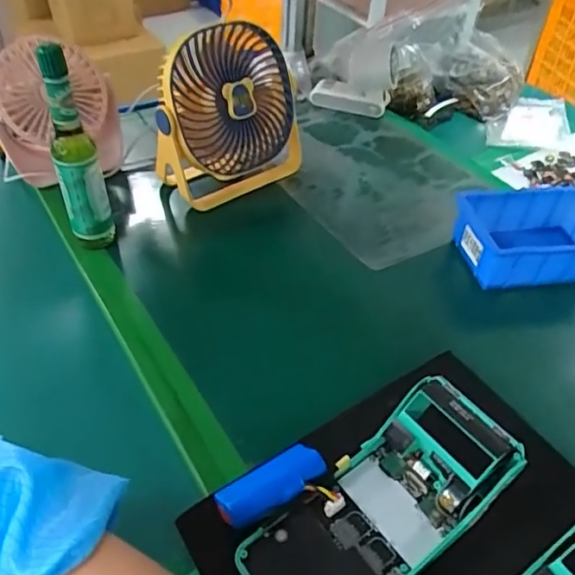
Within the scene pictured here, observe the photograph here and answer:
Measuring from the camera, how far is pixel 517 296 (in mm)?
525

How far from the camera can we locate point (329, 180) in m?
0.643

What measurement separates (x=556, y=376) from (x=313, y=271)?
245 millimetres

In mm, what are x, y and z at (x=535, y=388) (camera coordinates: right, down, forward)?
(219, 89, 471)

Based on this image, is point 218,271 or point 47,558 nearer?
point 47,558

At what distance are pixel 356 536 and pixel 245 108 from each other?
41.4cm

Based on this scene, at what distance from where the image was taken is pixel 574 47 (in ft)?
6.348

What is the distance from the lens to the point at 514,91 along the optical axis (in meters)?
0.809

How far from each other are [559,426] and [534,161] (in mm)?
395

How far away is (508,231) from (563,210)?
59 millimetres

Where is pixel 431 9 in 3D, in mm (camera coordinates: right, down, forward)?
(206, -398, 764)

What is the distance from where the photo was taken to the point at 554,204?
1.856 feet

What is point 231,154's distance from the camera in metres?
0.578

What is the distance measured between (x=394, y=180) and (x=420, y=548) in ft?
1.441

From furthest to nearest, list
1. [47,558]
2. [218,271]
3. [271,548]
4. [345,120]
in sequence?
[345,120], [218,271], [271,548], [47,558]

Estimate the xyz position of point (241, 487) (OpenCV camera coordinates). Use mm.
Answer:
(-29, 125, 335)

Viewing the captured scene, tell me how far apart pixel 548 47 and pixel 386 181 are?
176.8cm

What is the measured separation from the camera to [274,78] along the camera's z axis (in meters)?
0.578

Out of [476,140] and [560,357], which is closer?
[560,357]

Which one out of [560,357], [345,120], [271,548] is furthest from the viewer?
[345,120]

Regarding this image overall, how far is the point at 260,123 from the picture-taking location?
590 millimetres

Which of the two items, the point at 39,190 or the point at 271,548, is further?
the point at 39,190

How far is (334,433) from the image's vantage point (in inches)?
15.81
